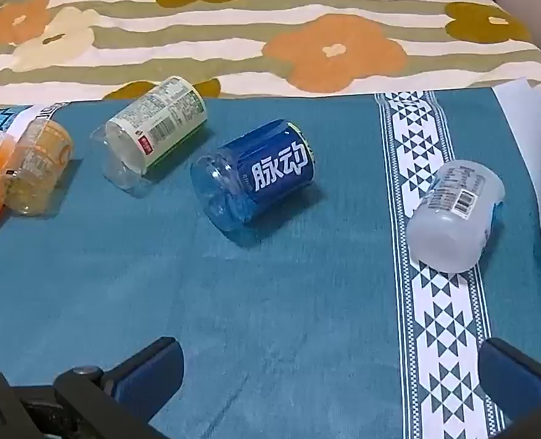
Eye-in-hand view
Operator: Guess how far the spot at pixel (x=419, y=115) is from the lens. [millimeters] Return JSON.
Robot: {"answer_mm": 461}
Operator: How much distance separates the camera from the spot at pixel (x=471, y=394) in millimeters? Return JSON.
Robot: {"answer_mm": 279}
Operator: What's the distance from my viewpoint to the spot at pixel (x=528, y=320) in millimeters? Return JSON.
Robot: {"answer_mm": 305}
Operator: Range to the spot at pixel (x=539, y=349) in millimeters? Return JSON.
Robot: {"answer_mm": 288}
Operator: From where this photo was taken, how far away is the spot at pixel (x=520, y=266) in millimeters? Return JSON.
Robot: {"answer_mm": 336}
